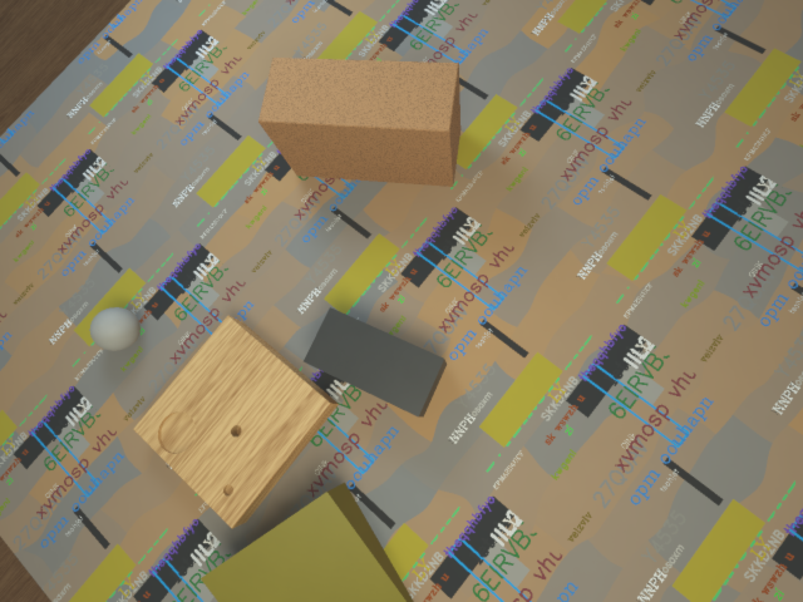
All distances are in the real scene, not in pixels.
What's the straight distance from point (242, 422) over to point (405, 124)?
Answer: ~29.4 cm
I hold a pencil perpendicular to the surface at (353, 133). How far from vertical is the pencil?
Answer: ~90 degrees
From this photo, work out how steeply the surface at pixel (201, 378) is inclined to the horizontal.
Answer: ~0 degrees
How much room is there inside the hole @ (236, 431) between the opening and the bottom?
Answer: ~1.2 cm
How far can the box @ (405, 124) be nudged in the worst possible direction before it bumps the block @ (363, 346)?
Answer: ~14.5 cm
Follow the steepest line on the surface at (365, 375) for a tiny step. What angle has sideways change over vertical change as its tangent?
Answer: ~90 degrees
